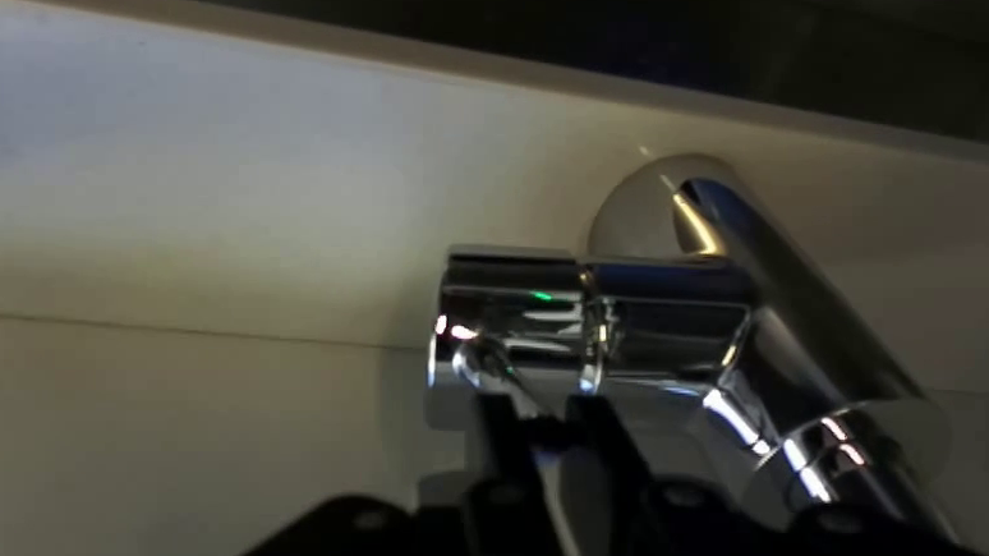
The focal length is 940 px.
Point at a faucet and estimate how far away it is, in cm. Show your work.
Position in the image: (694, 325)
Endpoints: (450, 256), (922, 395)
Size in the image = sqrt((922 - 450)^2 + (395 - 256)^2) = 492 px
Real size: about 11.4 cm
Distance from the camera = focal length * real size / size in the image = 940 * 11.4 / 492 = 21.8 cm
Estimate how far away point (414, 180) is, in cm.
27.7
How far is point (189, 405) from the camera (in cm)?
27.5
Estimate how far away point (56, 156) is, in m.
0.251
